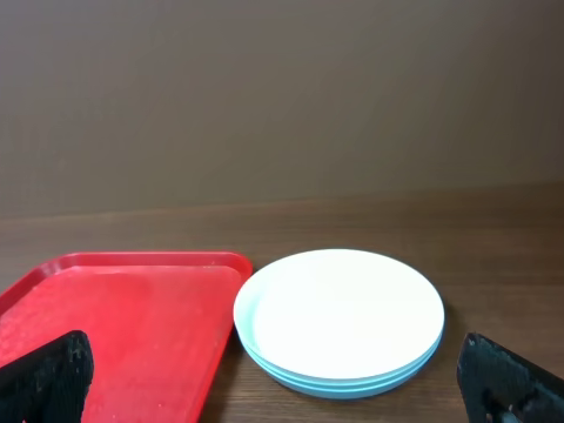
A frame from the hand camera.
distance from camera to the spot at pixel (267,19) (cm): 52.2
shallower of the spot at pixel (409,384) and the spot at pixel (368,187): spot at pixel (409,384)
the spot at pixel (125,381) distance from viewpoint (cm): 31.9
the spot at pixel (129,262) camera depth (cm): 48.9
depth of the spot at pixel (476,103) (cm): 54.9
distance camera to the spot at pixel (192,99) (cm): 58.3
Distance (the spot at pixel (129,262), the spot at pixel (267,19)) (cm): 37.7
